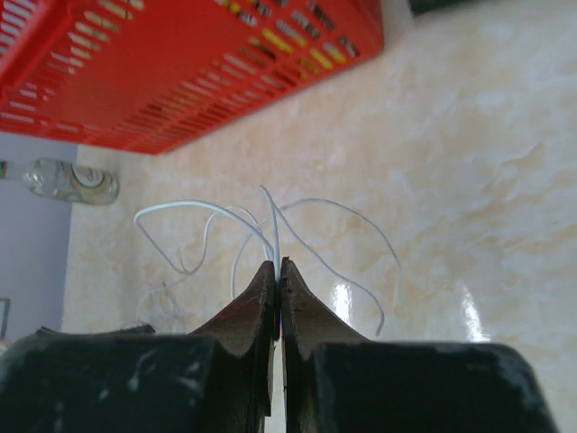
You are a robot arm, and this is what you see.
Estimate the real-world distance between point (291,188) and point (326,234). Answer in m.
0.069
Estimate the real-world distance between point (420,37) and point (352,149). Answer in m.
0.113
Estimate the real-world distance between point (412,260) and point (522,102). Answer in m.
0.141
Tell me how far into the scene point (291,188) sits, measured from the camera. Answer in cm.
38.0
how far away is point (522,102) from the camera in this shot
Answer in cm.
25.4
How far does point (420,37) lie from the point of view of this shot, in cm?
31.0
